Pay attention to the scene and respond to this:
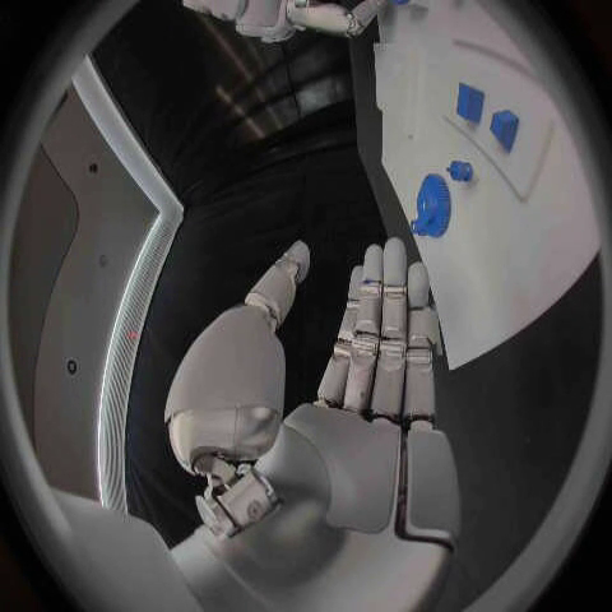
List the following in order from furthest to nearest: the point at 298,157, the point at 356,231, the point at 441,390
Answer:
the point at 298,157 > the point at 356,231 > the point at 441,390

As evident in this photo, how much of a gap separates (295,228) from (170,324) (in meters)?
1.018

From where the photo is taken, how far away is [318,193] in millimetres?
948

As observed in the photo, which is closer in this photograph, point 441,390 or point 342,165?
point 441,390

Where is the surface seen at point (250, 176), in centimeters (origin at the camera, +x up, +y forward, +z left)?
(84.9, 122.2, 47.3)

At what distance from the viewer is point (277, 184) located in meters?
1.082

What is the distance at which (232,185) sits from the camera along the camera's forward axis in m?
1.264

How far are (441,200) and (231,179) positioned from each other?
62.57 inches

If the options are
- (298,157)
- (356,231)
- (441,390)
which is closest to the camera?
(441,390)

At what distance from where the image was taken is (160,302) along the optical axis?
1.137 metres

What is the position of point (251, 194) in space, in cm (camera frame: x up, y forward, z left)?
(65.8, 113.4, 41.5)

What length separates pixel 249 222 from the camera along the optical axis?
1.043 m

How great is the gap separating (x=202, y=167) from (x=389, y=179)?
1.530 m

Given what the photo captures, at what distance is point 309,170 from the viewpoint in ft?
3.400

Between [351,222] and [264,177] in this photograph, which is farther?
[264,177]

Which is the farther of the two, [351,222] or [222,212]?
[222,212]

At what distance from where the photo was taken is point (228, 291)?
0.919 m

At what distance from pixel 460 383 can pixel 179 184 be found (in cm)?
201.3

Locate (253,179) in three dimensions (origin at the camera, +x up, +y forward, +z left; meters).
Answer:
(0.807, 1.195, 0.439)

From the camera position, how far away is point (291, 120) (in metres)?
0.899

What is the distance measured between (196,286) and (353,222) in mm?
1017

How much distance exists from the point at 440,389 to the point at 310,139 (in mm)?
1329

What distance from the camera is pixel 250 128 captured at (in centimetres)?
92.6
